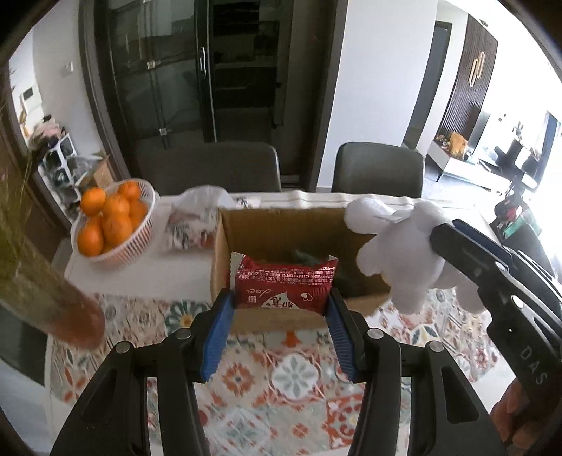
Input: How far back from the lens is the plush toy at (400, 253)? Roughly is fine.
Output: 113 millimeters
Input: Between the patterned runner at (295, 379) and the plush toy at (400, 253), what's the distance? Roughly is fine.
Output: 290 millimeters
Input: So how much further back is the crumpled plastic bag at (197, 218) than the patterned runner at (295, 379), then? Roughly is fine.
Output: 115 millimeters
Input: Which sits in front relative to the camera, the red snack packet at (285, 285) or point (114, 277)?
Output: the red snack packet at (285, 285)
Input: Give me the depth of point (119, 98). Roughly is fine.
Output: 920 millimeters
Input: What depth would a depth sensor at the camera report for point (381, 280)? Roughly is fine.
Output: 283 millimeters
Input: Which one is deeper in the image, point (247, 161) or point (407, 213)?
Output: point (247, 161)
